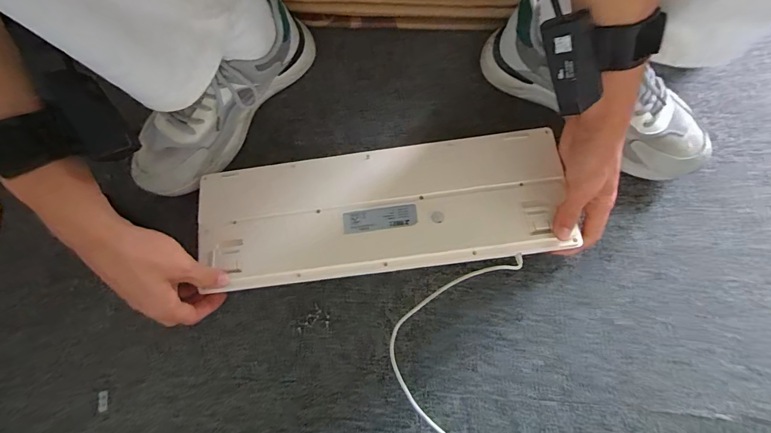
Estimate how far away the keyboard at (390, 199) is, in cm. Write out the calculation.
Edges: (197, 237), (564, 187)
Physical size ≈ 41.4 cm
Apparent size = sqrt((564 - 197)^2 + (237 - 187)^2) = 370 px
Focal length ≈ 370 px
Depth = focal length * physical size / apparent size = 370 * 41.4 / 370 = 41.4 cm
